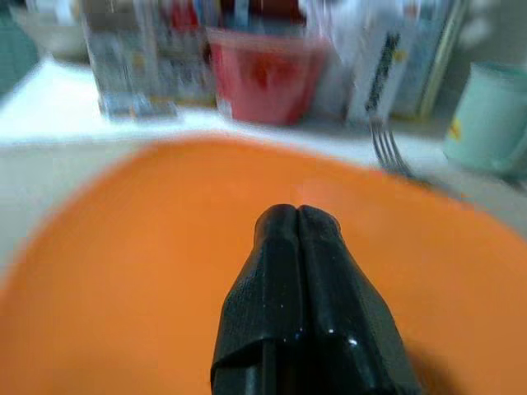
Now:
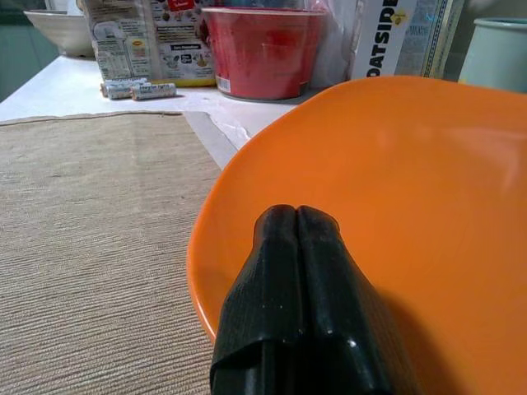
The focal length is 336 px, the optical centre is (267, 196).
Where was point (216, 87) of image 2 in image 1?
[216, 107]
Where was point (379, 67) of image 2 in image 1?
[377, 101]
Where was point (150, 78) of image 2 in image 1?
[149, 94]
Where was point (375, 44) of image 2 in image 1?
[375, 79]
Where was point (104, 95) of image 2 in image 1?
[101, 109]
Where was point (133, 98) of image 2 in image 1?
[132, 114]
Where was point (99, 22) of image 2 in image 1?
[97, 34]
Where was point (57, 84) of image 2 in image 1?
[48, 93]
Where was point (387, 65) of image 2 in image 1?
[384, 99]
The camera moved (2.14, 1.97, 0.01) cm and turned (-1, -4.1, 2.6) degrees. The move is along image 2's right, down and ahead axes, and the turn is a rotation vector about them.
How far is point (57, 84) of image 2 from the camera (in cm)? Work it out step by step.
Match in image 1: (48, 93)
Lens distortion: small
Corrected for the turn = (48, 93) rotated by (1, 4.1, -2.6) degrees = (75, 100)
Disparity in x = 75 - 57 = 18 px
Pixels from centre = 75 - 267 = -192 px
Depth = (focal length · move right - pixels from centre · move ahead) / disparity = (336 · 2.14 - (-192) · 0.01) / 18 = (719.04 - (-1.92)) / 18 = 720.96 / 18 = 40.1 cm
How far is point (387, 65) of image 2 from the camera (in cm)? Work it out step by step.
Match in image 1: (384, 99)
Lens distortion: small
Corrected for the turn = (384, 99) rotated by (1, 4.1, -2.6) degrees = (408, 84)
Disparity in x = 408 - 387 = 21 px
Pixels from centre = 408 - 267 = 141 px
Depth = (focal length · move right - pixels from centre · move ahead) / disparity = (336 · 2.14 - 141 · 0.01) / 21 = (719.04 - 1.41) / 21 = 717.63 / 21 = 34.2 cm
